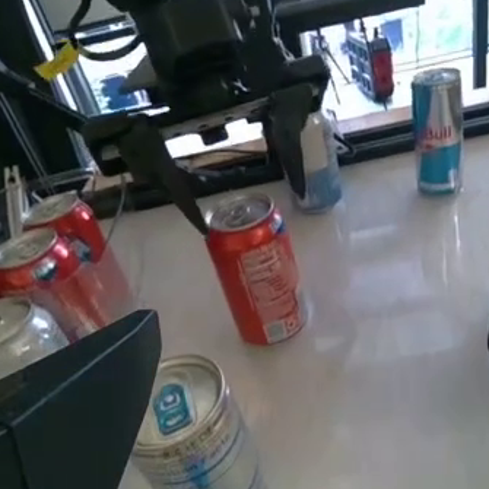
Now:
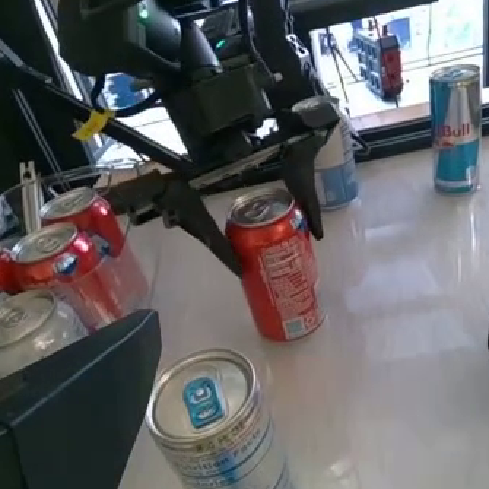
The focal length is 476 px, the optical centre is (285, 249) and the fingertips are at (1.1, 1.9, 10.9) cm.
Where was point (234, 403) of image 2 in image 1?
[203, 409]
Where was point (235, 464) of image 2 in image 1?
[204, 470]
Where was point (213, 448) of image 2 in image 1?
[181, 455]
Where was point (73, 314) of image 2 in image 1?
[51, 320]
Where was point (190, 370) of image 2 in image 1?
[161, 376]
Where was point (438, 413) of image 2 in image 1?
[423, 415]
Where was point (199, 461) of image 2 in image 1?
[167, 468]
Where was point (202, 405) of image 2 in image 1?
[171, 411]
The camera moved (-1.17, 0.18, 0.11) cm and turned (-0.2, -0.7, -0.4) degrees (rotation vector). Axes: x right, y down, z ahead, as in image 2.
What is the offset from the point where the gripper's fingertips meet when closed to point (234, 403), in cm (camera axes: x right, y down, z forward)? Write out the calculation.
Same point in image 1: (203, 409)
Lens distortion: small
Without the rotation = (203, 409) rotated by (0.2, 0.7, 0.4) degrees = (208, 406)
Disparity in x = 208 - 234 = -26 px
Pixels from centre = 208 - 285 = -77 px
Depth = (focal length * move right - pixels from centre * move ahead) / disparity = (476 * (-1.17) - (-77) * 0.11) / (-26) = (-556.92 - (-8.47)) / (-26) = -548.45 / (-26) = 21.1 cm
Right of the camera = (x - centre x) * depth / focal length = (234 - 285) * 21.1 / 476 = -2.3 cm
Down from the camera = (y - centre y) * depth / focal length = (403 - 249) * 21.1 / 476 = 6.8 cm
From the fingertips = (right, down, depth) - fingertips = (-2.3, 6.8, 21.1) - (1.1, 1.9, 10.9) = (-3.4, 4.9, 10.2) cm
If I closed now, would that point be between the fingertips? no
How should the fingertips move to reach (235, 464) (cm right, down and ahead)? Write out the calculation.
Same point in image 1: (204, 470)
Lens distortion: small
Without the rotation = (204, 470) rotated by (0.2, 0.7, 0.4) degrees = (209, 467)
Disparity in x = 209 - 235 = -26 px
Pixels from centre = 209 - 285 = -76 px
Depth = (focal length * move right - pixels from centre * move ahead) / disparity = (476 * (-1.17) - (-76) * 0.11) / (-26) = (-556.92 - (-8.36)) / (-26) = -548.56 / (-26) = 21.1 cm
Right of the camera = (x - centre x) * depth / focal length = (235 - 285) * 21.1 / 476 = -2.2 cm
Down from the camera = (y - centre y) * depth / focal length = (464 - 249) * 21.1 / 476 = 9.5 cm
From the fingertips = (right, down, depth) - fingertips = (-2.2, 9.5, 21.1) - (1.1, 1.9, 10.9) = (-3.3, 7.6, 10.2) cm
If I closed now, would that point be between the fingertips? no
